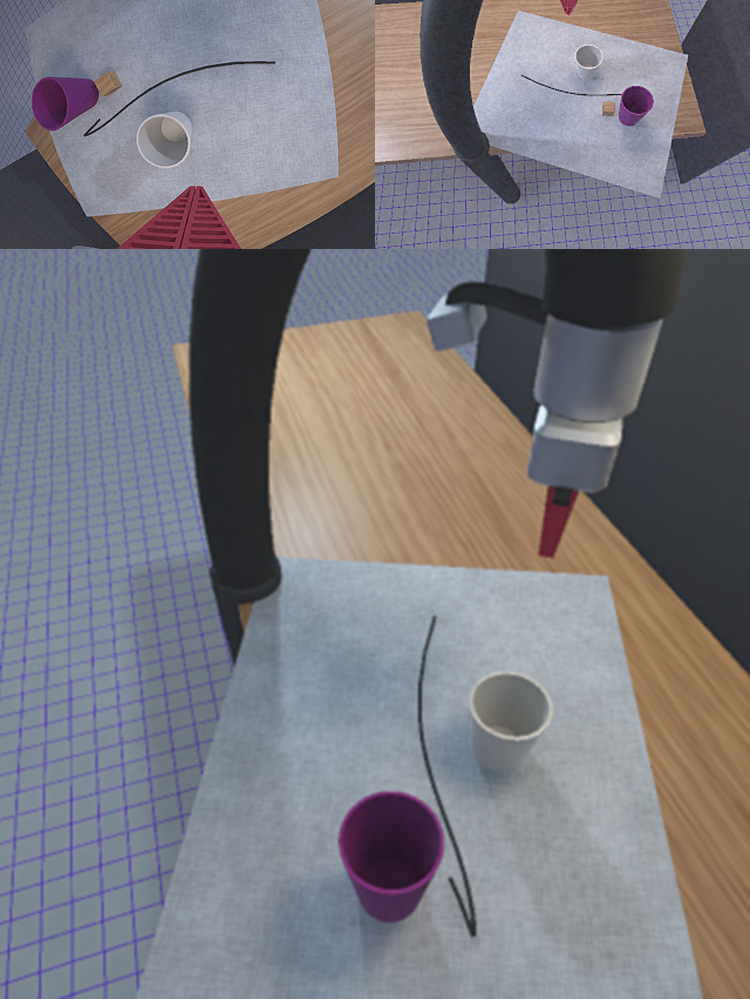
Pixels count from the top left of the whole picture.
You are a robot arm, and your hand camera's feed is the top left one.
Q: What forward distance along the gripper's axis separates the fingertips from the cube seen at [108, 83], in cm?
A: About 18.4 cm.
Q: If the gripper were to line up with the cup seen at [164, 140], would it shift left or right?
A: left
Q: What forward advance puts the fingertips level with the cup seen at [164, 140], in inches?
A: That'd be 7.9 in.
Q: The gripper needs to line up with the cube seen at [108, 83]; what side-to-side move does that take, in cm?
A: Approximately 16.2 cm left.
